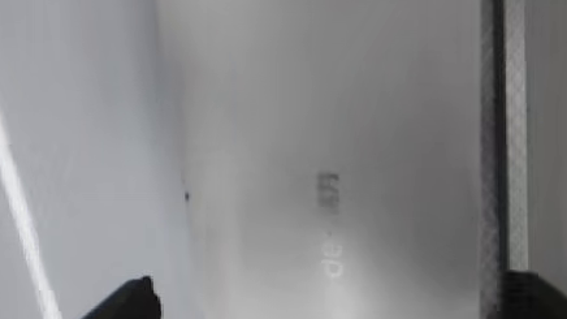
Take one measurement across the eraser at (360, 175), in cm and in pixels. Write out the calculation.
Actual size ≈ 6.0 cm
Opposite edges: (186, 177), (479, 175)
Size in pixels = sqrt((479 - 186)^2 + (177 - 175)^2) = 293 px
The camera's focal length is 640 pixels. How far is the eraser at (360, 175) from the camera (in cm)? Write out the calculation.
Depth = focal length * actual size / size in pixels = 640 * 6.0 / 293 = 13.1 cm
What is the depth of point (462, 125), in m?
0.13
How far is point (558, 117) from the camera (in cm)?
15.9
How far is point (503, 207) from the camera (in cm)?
16.0
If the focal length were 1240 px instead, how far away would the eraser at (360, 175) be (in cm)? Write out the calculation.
Depth = focal length * actual size / size in pixels = 1240 * 6.0 / 293 = 25.4 cm
